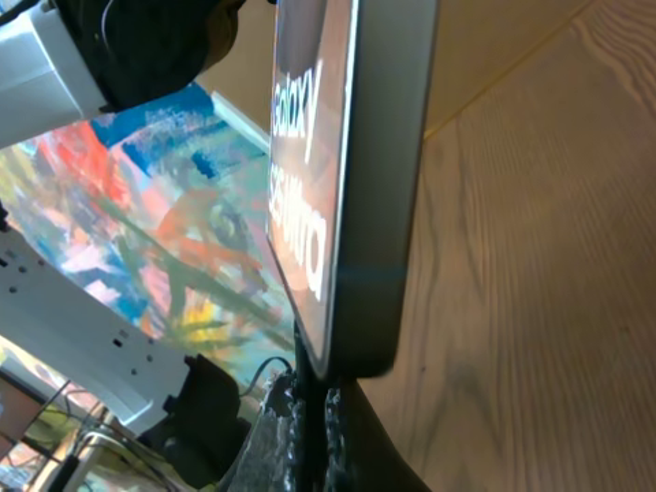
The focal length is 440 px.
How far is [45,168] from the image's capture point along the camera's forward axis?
1.021m

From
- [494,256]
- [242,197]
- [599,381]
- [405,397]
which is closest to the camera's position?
[599,381]

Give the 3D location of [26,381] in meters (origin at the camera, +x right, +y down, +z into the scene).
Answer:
(-0.995, 0.449, 1.398)

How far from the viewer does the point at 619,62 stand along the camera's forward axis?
476 millimetres

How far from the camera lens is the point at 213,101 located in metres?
0.827

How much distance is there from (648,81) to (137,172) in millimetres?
914

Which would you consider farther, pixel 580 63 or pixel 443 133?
pixel 443 133

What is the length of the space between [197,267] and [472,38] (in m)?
0.807

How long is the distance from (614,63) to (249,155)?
62.0 centimetres

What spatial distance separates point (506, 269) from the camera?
412 millimetres

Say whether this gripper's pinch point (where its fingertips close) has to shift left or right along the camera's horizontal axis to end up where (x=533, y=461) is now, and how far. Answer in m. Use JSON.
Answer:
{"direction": "right", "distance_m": 0.133}

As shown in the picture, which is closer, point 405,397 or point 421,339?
point 405,397

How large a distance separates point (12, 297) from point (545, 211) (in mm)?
453

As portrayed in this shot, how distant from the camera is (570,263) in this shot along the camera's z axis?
1.176ft

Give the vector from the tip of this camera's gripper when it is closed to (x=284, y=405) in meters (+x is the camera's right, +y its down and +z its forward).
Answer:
(-0.002, -0.006, -0.015)

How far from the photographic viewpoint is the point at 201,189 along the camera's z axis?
0.971 metres

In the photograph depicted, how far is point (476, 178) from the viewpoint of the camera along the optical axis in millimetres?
560

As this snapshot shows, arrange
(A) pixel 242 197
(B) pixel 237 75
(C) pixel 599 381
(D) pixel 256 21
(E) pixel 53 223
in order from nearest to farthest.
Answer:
(C) pixel 599 381 → (D) pixel 256 21 → (B) pixel 237 75 → (A) pixel 242 197 → (E) pixel 53 223

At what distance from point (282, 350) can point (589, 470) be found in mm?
1072

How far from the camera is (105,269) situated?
3.986ft

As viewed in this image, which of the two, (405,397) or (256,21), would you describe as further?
(256,21)

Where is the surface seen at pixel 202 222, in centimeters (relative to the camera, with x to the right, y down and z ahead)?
(-29.6, -5.7, 103.2)

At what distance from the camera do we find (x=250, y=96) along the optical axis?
79.8cm

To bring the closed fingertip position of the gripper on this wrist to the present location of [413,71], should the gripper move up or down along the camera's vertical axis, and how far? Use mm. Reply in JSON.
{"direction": "up", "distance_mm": 51}

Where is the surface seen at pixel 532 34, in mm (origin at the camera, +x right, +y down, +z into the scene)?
(296, -308, 657)

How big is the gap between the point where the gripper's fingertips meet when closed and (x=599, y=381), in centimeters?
25.9

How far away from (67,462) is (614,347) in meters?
1.486
